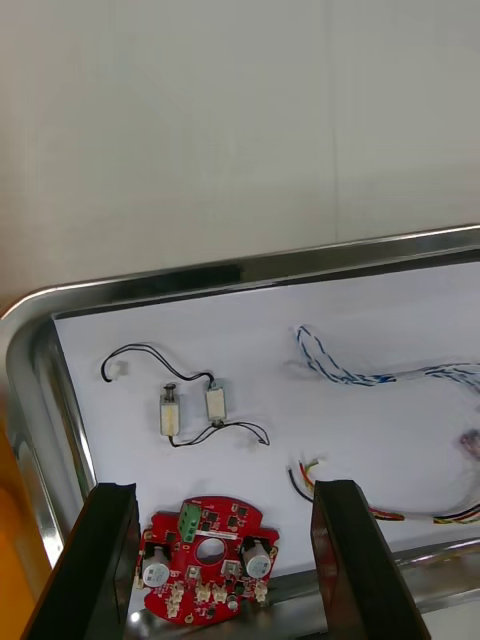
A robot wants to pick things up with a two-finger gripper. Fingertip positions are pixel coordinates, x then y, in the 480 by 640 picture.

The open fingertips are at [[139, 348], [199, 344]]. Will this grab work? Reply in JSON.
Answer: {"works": false, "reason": "misses"}

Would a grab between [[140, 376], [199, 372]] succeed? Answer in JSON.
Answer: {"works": false, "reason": "slips"}

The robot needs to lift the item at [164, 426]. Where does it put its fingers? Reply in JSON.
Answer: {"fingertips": [[142, 416], [199, 414]]}

